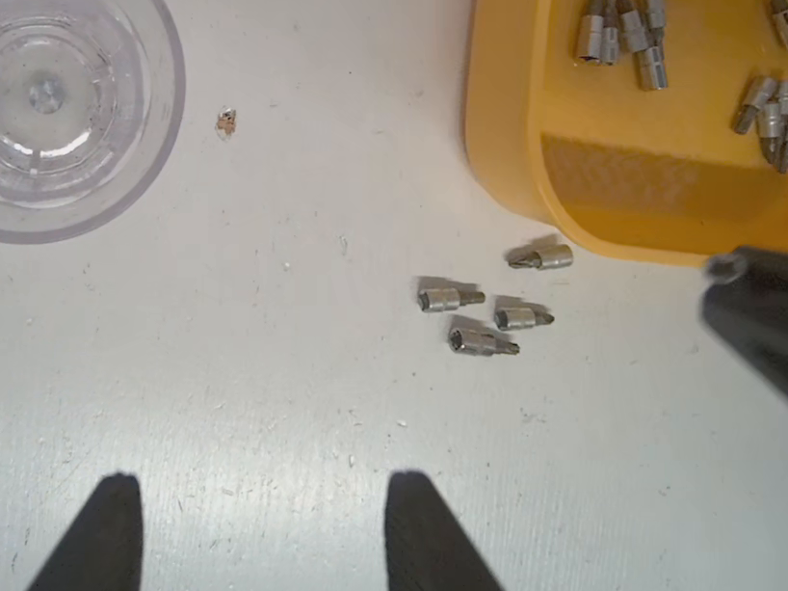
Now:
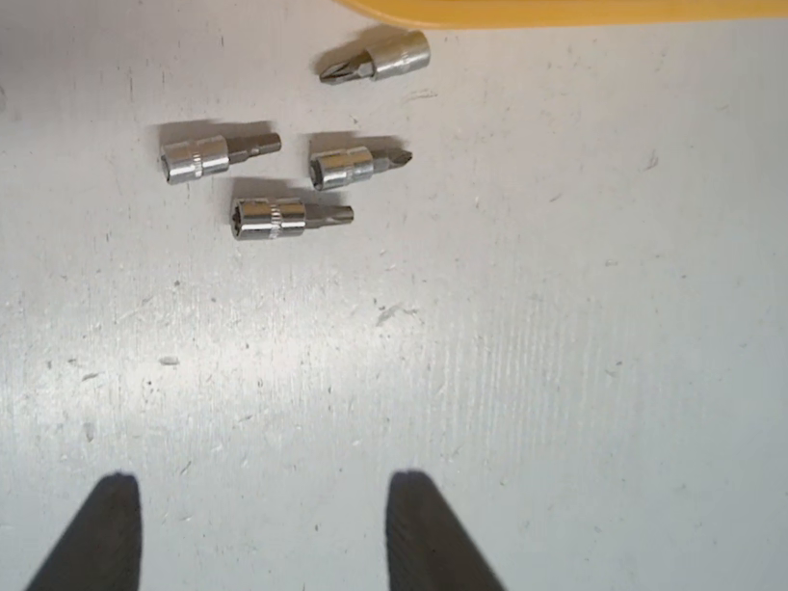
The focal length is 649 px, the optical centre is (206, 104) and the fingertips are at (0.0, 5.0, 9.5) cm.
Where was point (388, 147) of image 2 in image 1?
[542, 311]
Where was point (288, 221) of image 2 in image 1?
[484, 346]
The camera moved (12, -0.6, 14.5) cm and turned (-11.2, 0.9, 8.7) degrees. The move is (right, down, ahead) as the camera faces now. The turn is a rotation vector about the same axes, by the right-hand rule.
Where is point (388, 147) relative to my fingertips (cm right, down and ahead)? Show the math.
In image 1: (542, 311)
Lens distortion: small
Corrected for the turn = (542, 311) rotated by (11.2, -0.9, -8.7) degrees = (535, 128)
Shift in x = 535 - 388 = 147 px
Pixels from centre = 535 - 206 = 329 px
Depth = (focal length * move right - pixels from centre * move ahead) / shift = (649 * 12 - 329 * 14.5) / 147 = (7788 - 4770.5) / 147 = 3017.5 / 147 = 20.5 cm
Right of the camera = (x - centre x) * depth / focal length = (388 - 206) * 20.5 / 649 = 5.7 cm
Down from the camera = (y - centre y) * depth / focal length = (147 - 104) * 20.5 / 649 = 1.4 cm
From the fingertips = (right, down, depth) - fingertips = (5.7, 1.4, 20.5) - (0.0, 5.0, 9.5) = (5.7, -3.6, 11.0) cm
Between the fingers? no
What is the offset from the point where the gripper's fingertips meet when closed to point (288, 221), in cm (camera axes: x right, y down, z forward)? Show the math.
In image 1: (484, 346)
Lens distortion: small
Corrected for the turn = (484, 346) rotated by (11.2, -0.9, -8.7) degrees = (482, 168)
Shift in x = 482 - 288 = 194 px
Pixels from centre = 482 - 206 = 276 px
Depth = (focal length * move right - pixels from centre * move ahead) / shift = (649 * 12 - 276 * 14.5) / 194 = (7788 - 4002) / 194 = 3786 / 194 = 19.5 cm
Right of the camera: about 2.4 cm
Down from the camera: about 3.3 cm
From the fingertips = (right, down, depth) - fingertips = (2.4, 3.3, 19.5) - (0.0, 5.0, 9.5) = (2.4, -1.7, 10.0) cm
Between the fingers? no
